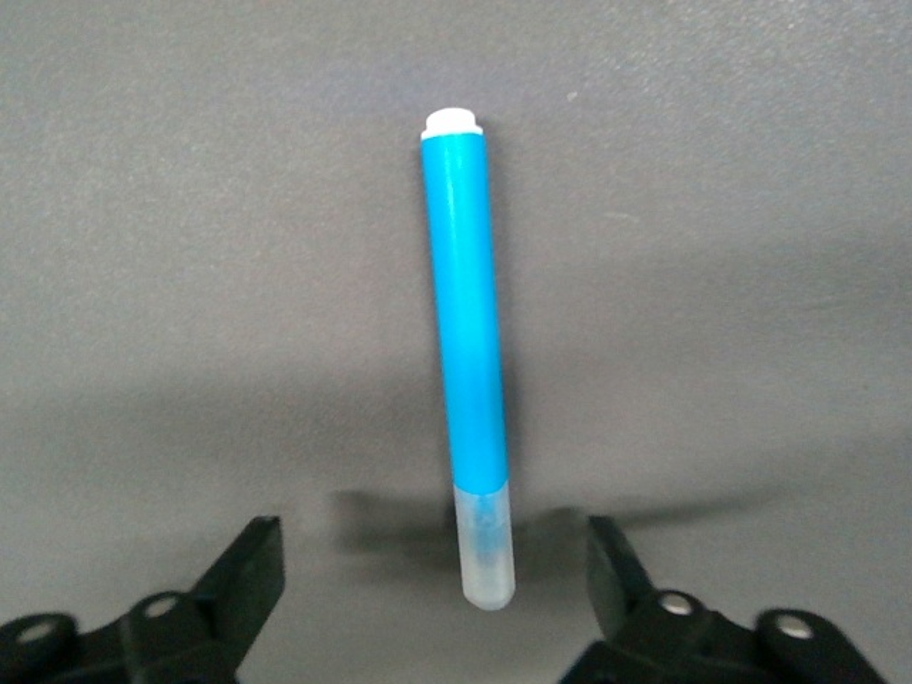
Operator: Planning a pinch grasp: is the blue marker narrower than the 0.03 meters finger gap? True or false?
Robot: True.
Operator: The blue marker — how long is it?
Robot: Approximately 0.135 meters.
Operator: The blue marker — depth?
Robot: The blue marker sits about 0.127 meters away.
